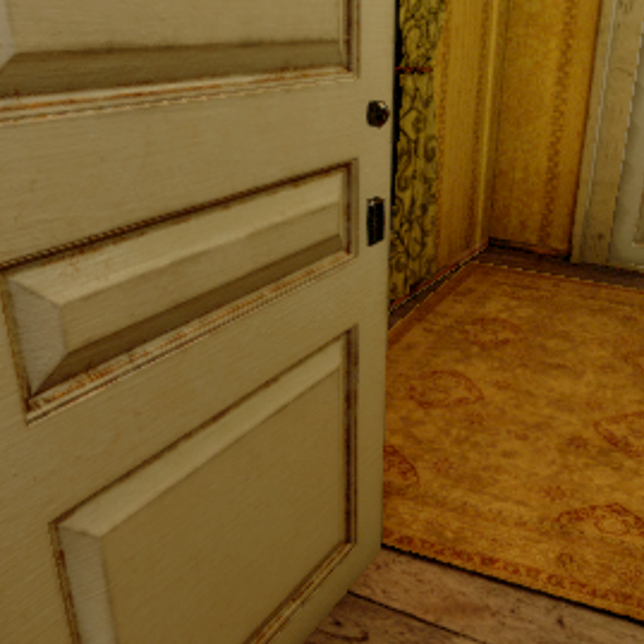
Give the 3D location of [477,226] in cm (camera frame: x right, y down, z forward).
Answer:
(98, -58, 467)

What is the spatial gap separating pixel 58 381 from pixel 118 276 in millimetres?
163

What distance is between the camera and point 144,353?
1203 millimetres

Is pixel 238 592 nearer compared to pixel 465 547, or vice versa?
pixel 238 592

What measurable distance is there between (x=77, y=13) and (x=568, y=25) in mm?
3870

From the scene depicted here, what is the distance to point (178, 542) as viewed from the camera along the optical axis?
1334 mm

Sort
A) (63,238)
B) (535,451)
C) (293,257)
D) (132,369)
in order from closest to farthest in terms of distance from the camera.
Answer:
(63,238) → (132,369) → (293,257) → (535,451)

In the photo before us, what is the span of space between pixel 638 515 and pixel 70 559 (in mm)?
1733

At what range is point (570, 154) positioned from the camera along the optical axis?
4430mm

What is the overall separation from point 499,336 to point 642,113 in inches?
67.5

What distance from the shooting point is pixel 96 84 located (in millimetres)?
1044

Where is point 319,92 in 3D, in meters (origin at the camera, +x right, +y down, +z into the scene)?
(0.01, -0.41, 1.43)

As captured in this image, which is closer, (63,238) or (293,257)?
(63,238)

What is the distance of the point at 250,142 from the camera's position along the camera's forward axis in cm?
129

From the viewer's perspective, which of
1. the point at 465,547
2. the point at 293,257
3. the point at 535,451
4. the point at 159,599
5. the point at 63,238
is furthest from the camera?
the point at 535,451

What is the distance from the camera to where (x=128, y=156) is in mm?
1082

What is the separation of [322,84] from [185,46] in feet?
1.17

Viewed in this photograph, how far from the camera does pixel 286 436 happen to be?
156 centimetres

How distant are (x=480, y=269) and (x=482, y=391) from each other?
1.56m

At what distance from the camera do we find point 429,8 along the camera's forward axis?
335cm

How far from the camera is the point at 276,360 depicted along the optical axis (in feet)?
4.85

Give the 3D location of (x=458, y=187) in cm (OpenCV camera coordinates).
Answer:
(79, -74, 429)

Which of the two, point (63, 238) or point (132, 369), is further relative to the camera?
point (132, 369)
